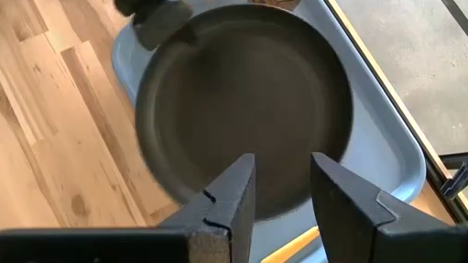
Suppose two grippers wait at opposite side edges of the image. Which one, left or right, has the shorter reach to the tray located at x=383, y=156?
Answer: Right.
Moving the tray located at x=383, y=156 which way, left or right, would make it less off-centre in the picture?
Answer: Left.
